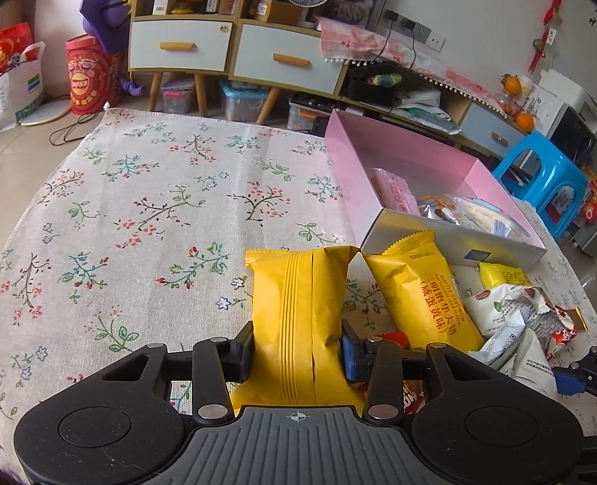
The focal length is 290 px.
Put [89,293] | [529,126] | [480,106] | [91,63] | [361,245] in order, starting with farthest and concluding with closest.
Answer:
[529,126] → [480,106] → [91,63] → [361,245] → [89,293]

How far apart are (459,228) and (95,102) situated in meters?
1.32

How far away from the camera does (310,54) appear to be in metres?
0.84

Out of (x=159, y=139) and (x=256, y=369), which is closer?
(x=256, y=369)

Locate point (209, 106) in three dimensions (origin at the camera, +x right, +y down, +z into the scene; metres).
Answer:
(-0.353, -0.548, 1.035)

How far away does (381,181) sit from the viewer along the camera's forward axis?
0.27m

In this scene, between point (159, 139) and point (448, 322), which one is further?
point (159, 139)

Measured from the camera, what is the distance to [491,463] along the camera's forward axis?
35mm

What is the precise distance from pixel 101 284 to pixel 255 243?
11.7 centimetres

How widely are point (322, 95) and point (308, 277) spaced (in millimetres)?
996

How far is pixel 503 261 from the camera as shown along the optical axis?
25.8 centimetres

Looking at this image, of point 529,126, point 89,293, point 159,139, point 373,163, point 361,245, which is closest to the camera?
point 89,293

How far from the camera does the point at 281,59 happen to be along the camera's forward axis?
0.84 meters

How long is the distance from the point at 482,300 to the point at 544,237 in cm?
37.8

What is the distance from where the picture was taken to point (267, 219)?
0.787 feet

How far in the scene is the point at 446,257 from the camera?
24.5 centimetres

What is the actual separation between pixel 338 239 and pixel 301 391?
0.500 ft

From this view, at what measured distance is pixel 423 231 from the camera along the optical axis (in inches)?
8.41

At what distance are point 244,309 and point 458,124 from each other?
1.24 meters

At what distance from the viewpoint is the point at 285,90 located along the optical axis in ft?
3.25

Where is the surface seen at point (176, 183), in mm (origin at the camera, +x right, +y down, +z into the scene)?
(-110, -54, 244)

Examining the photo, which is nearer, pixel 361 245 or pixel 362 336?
pixel 362 336

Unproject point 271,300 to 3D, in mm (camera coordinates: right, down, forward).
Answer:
(-13, 27, 135)
